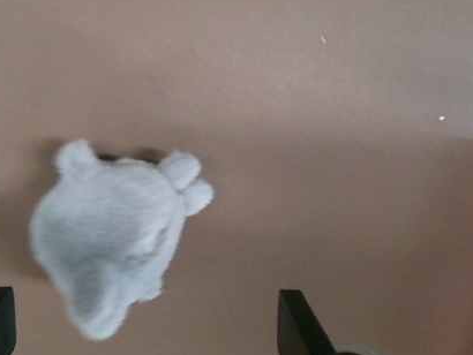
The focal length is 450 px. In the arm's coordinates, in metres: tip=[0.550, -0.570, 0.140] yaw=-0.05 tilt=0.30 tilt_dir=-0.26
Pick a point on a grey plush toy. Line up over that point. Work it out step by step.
Grey plush toy: pixel (111, 246)
Spot straight below the gripper: (112, 241)
Gap right in the image ≈ -0.001 m
Gap up in the image ≈ -0.002 m
Image right, in the arm's axes = (cos(yaw), sin(yaw)) = (cos(-0.05), sin(-0.05)) = (0.999, -0.050)
Image up, in the arm's axes = (-sin(yaw), cos(yaw)) = (0.050, 0.999)
Move = gap right × image right + gap up × image up = -0.001 × (0.999, -0.050) + (-0.002) × (0.050, 0.999) = (-0.001, -0.002) m
Goal = tip + move = (0.550, -0.570) + (-0.001, -0.002) = (0.549, -0.572) m
Length of the move = √((-0.001)² + (-0.002)²) = 0.002 m
Lined up already (within 0.02 m)? 0.002 < 0.02, so yes
